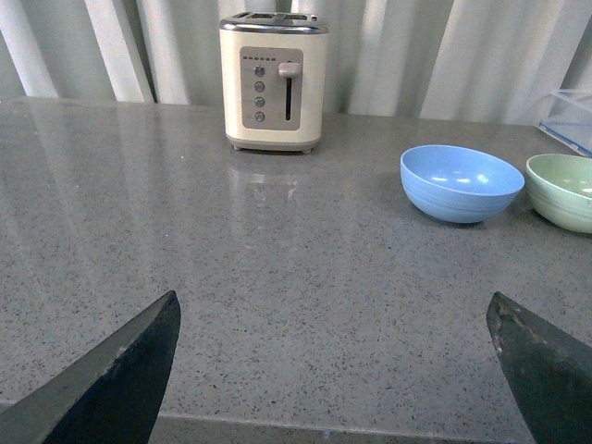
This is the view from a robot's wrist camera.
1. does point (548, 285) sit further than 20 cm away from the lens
yep
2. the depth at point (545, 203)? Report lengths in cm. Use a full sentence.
Looking through the camera, point (545, 203) is about 40.7 cm away.
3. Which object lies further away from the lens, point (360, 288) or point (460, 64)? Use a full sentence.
Of point (360, 288) and point (460, 64), the one farther from the camera is point (460, 64).
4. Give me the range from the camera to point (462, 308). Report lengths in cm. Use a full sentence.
The estimated depth of point (462, 308) from the camera is 30.6 cm.
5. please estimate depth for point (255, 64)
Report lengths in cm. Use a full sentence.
From the lens, point (255, 64) is about 48.5 cm away.
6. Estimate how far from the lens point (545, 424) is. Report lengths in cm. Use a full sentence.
Along the camera's viewing axis, point (545, 424) is 8.1 cm out.
